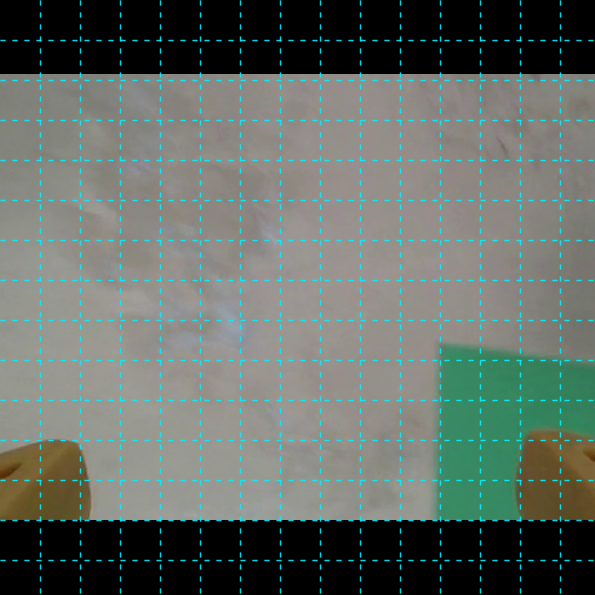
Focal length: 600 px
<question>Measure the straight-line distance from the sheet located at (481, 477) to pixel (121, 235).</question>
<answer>22.9 centimetres.</answer>
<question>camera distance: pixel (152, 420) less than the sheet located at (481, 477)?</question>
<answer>Yep.</answer>
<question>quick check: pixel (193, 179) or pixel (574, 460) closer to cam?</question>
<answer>Pixel (574, 460).</answer>
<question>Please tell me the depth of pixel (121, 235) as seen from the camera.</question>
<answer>22.3 centimetres.</answer>
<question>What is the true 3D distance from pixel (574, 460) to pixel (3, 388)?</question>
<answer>17.7 centimetres.</answer>
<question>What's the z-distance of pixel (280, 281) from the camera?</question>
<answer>26.3 centimetres.</answer>
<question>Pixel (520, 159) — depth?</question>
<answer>37.2 centimetres.</answer>
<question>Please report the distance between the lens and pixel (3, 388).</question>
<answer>19.8 centimetres.</answer>
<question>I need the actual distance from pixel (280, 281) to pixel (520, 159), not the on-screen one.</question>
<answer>20.0 centimetres.</answer>
